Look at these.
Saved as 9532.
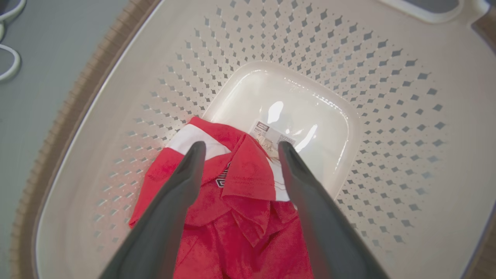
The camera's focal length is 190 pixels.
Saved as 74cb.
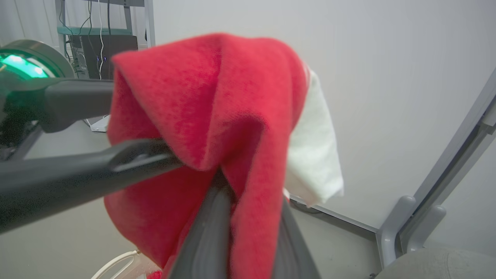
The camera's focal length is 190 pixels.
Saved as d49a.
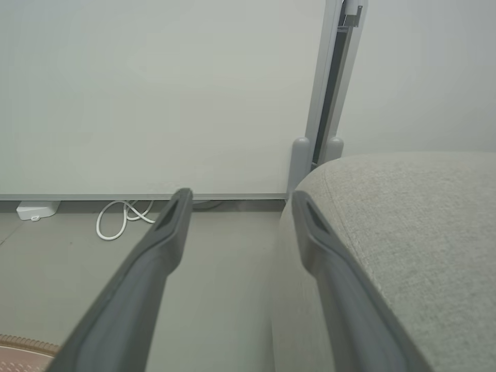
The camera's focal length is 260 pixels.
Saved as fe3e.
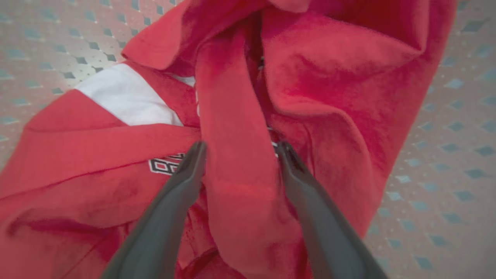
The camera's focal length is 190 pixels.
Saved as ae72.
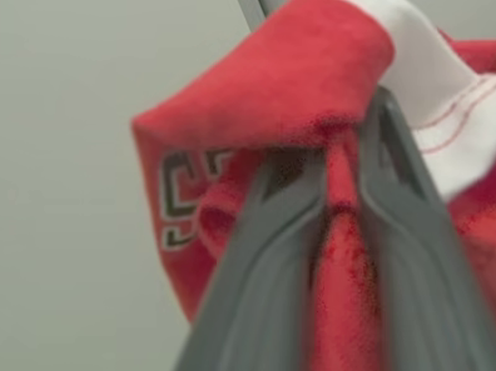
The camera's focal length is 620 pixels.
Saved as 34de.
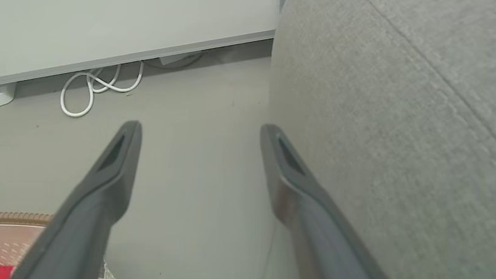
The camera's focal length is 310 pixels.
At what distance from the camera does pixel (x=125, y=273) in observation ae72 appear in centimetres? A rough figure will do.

66 centimeters.

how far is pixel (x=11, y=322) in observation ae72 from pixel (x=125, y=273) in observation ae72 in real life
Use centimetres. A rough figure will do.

11 centimeters.

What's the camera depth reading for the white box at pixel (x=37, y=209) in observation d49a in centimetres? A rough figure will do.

67 centimeters.

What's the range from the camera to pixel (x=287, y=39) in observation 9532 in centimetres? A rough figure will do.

19 centimeters.

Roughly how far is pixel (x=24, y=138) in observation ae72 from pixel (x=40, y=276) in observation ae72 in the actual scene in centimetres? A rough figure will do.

13 centimeters.

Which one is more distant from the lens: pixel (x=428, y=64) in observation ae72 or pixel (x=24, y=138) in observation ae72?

Pixel (x=24, y=138) in observation ae72.

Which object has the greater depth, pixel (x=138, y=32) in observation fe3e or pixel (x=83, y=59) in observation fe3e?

Pixel (x=138, y=32) in observation fe3e.

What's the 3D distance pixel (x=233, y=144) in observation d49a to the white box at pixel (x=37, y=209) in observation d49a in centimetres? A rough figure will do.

57 centimeters.

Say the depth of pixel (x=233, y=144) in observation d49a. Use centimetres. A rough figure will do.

59 centimeters.

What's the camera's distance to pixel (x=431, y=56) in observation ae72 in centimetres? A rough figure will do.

10 centimeters.

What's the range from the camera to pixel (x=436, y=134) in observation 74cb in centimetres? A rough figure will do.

45 centimeters.

